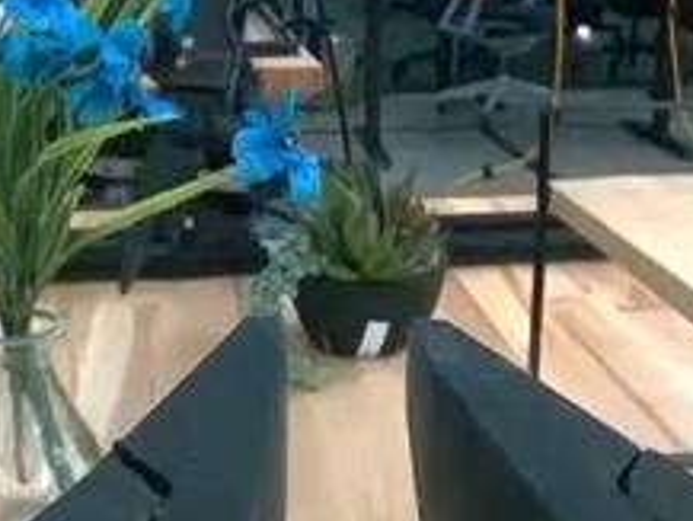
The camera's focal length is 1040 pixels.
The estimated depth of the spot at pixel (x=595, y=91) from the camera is 4476 millimeters.
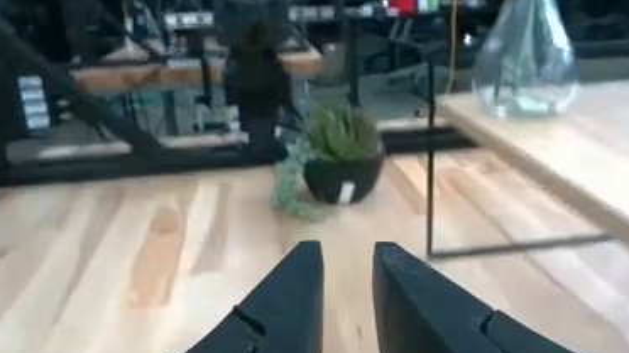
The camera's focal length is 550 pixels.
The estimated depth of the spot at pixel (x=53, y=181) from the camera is 735 millimeters.
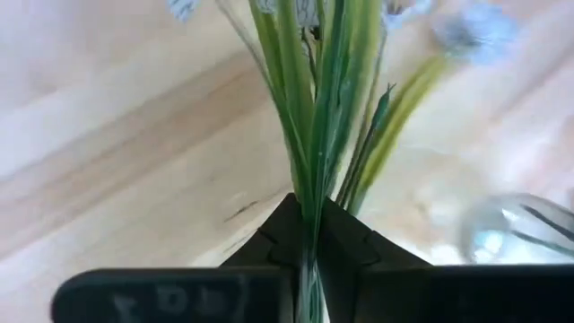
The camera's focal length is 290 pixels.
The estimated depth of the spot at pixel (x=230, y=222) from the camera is 135 millimeters.
